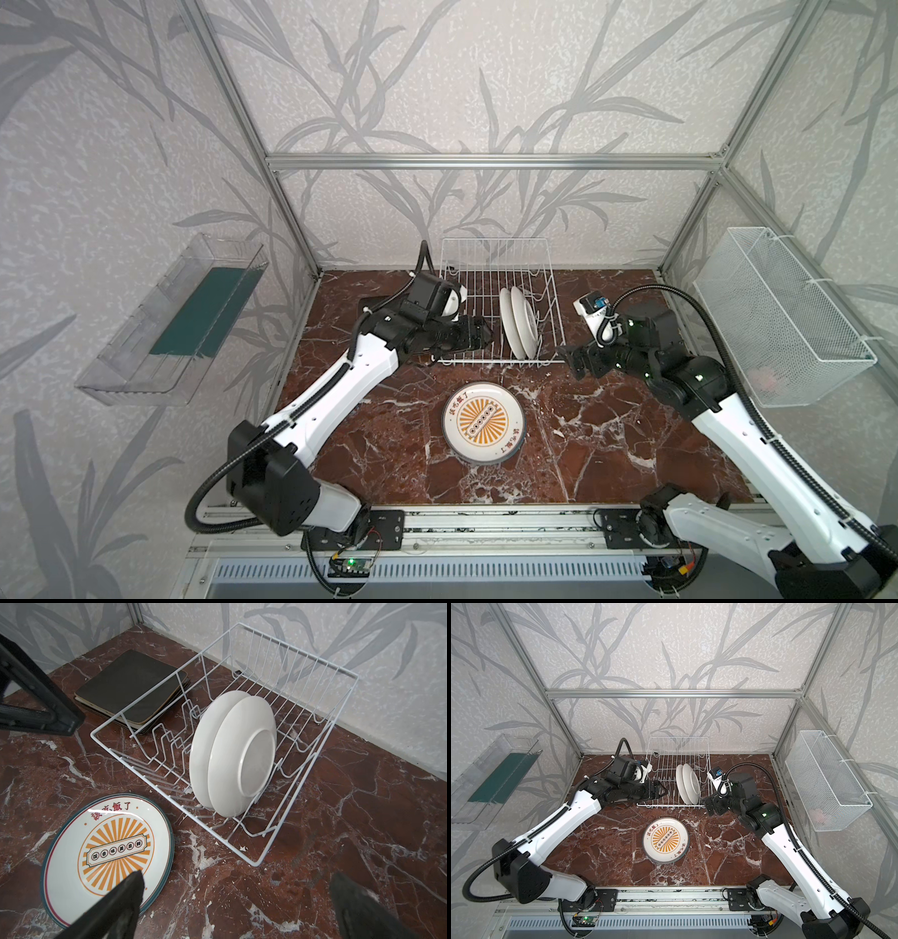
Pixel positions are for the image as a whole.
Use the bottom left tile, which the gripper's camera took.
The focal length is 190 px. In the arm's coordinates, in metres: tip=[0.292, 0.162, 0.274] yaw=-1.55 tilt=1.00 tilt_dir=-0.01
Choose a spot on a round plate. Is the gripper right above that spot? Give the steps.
Round plate: pixel (107, 858)
Spot straight below the gripper: (225, 887)
Offset right in the image ≈ -0.202 m
Offset up in the image ≈ 0.041 m
Image right, in the arm's axes = (cos(yaw), sin(yaw)) = (cos(-1.55), sin(-1.55)) = (0.021, -1.000)
Image up, in the arm's axes = (-sin(yaw), cos(yaw)) = (1.000, 0.021)
Move = offset right * image right + offset up * image up = -0.202 * (0.021, -1.000) + 0.041 * (1.000, 0.021) = (0.037, 0.203) m
Goal = tip + move = (0.292, 0.162) + (0.037, 0.203) = (0.329, 0.365) m
Distance to move = sqrt(0.037^2 + 0.203^2) = 0.206 m
Lined up (within 0.02 m)? 0.206 >= 0.02, so no
